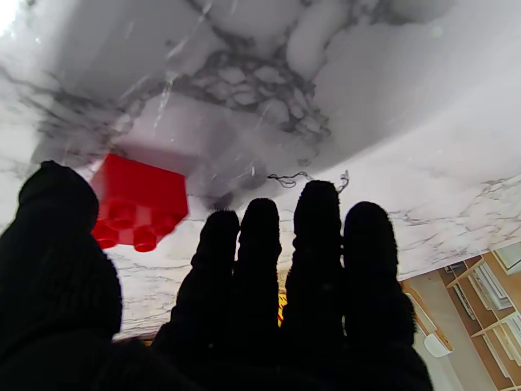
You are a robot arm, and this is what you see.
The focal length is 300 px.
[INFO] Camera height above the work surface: 0.08 meters
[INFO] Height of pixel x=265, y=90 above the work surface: 0.00 meters
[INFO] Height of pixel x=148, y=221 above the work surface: 0.02 meters
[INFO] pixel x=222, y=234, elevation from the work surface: 0.02 meters
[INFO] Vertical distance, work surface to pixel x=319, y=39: 0.00 meters
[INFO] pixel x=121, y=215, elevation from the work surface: 0.02 meters
